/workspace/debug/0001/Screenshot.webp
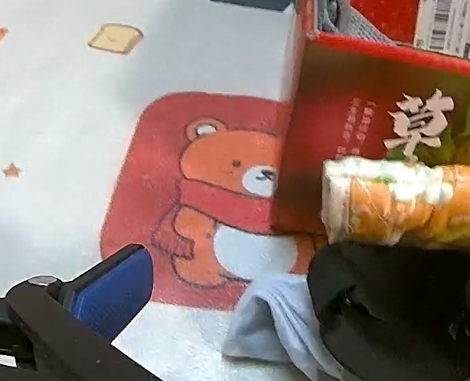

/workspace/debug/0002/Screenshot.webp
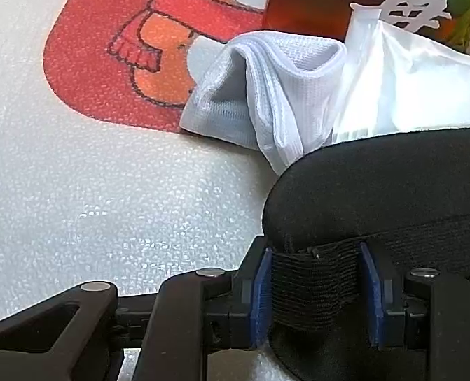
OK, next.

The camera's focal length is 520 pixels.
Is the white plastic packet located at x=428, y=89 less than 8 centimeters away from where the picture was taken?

No

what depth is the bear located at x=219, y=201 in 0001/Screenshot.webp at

30.6 centimeters

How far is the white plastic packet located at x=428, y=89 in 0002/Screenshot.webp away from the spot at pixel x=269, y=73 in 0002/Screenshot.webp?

6.1 centimeters

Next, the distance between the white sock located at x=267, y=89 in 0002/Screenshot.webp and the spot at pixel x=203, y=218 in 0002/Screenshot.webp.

5.1 centimeters

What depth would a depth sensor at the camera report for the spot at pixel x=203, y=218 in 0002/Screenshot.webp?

17.7 centimeters

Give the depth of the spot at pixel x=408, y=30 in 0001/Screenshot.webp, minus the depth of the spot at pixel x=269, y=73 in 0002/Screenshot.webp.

22.5 centimeters

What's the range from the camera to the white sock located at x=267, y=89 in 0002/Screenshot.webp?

18.2 centimeters

